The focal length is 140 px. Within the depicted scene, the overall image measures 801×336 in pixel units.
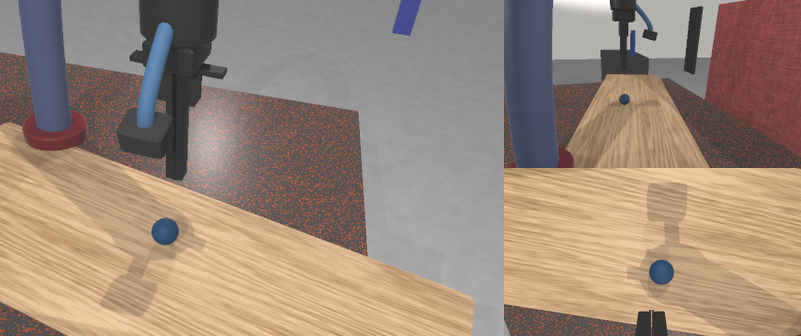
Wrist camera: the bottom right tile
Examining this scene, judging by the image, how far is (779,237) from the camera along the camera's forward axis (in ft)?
0.618

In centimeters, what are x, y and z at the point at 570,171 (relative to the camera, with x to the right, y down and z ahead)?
(-9.6, -9.4, 16.7)

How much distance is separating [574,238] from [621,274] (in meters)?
0.077

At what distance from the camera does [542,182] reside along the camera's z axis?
0.557 feet

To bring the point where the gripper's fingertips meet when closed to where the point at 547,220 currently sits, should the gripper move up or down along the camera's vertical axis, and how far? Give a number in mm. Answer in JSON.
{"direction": "up", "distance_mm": 88}

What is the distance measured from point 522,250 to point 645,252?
0.537 ft

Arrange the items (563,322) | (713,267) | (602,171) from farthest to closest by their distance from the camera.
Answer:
1. (563,322)
2. (713,267)
3. (602,171)

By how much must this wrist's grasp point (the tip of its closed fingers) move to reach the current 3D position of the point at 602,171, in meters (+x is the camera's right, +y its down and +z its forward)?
(-0.057, -0.142, 0.069)

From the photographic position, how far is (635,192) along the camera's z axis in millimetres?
173

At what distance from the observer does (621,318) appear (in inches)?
8.54

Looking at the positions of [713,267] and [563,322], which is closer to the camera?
[713,267]

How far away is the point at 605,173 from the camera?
16.8cm

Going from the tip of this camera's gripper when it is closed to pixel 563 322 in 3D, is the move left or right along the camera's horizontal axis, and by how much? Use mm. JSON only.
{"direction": "left", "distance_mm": 136}

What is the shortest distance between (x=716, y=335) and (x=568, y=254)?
0.832 ft

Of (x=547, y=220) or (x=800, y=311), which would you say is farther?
(x=800, y=311)

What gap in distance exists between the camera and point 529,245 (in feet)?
0.617

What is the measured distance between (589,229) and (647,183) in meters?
0.092

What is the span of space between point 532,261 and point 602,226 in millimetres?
109

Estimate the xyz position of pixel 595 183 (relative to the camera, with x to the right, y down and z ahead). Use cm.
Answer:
(-6.8, -8.3, 17.0)

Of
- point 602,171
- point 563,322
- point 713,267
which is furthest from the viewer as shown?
point 563,322

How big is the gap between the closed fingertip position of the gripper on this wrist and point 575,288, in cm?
15.2

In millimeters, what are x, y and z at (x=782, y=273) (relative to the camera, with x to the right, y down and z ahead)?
(183, 30, 201)

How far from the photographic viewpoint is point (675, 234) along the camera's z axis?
186 mm

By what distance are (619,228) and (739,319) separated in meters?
0.223

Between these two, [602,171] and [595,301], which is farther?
[595,301]

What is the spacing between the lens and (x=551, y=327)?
0.221 m

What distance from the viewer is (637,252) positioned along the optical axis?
192 mm
